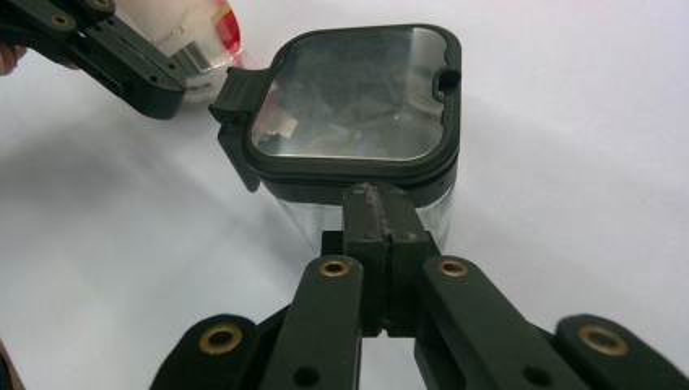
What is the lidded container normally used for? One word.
Storage
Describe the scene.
A clear container with a black-rimmed, see-through lid stands on a white surface. A black gripper with brass-coloured fittings reaches toward it from the bottom of the view. At the upper left, another black gripper is next to a clear plastic package with some red on it.
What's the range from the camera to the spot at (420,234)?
3.1 in.
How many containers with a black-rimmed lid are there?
There is one container with a black-rimmed lid.
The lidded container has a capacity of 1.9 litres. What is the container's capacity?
1.9 litres
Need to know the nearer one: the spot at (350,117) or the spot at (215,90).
The spot at (350,117).
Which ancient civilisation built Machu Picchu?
Machu Picchu was built by the Inca.
